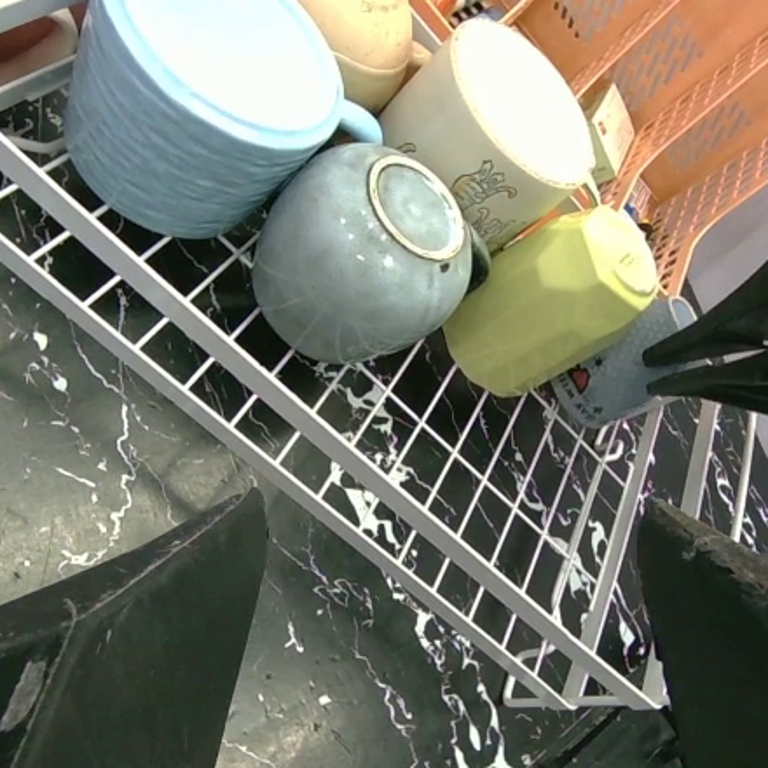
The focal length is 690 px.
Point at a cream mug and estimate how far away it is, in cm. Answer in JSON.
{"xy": [487, 114], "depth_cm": 32.3}
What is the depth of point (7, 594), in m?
0.271
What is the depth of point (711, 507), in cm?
64.4
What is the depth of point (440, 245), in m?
0.307
